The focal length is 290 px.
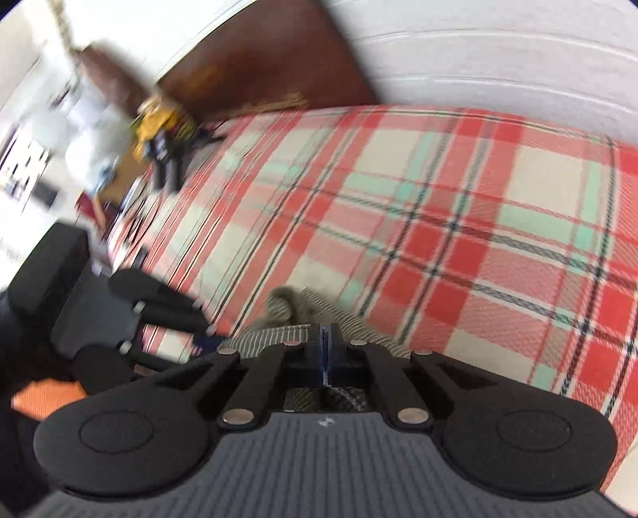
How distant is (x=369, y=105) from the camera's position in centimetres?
42.8

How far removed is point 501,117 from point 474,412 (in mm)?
352

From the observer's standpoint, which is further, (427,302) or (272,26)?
(272,26)

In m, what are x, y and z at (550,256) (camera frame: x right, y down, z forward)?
(0.189, -0.008, 0.206)

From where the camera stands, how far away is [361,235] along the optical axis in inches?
13.06

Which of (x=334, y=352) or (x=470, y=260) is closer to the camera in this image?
(x=334, y=352)

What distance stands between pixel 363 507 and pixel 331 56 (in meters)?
0.497

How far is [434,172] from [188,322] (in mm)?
286

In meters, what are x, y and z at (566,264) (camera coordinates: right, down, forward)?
(0.199, -0.001, 0.195)

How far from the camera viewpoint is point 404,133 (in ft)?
1.174

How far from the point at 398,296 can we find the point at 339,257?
0.089m

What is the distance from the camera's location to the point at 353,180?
374 mm

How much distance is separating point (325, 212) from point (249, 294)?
0.148 m

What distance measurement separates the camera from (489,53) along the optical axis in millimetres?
249

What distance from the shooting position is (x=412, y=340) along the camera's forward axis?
0.826 feet

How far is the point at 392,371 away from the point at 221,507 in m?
0.057

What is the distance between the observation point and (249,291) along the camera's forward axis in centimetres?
39.3

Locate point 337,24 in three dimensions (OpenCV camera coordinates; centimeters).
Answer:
(1.3, -34.1, 32.7)

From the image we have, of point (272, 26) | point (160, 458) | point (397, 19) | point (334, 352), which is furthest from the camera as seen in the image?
point (272, 26)

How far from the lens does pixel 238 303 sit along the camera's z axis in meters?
0.395

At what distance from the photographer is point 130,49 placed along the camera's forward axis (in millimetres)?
635

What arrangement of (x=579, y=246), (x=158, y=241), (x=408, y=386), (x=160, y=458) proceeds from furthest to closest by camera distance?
1. (x=158, y=241)
2. (x=579, y=246)
3. (x=408, y=386)
4. (x=160, y=458)
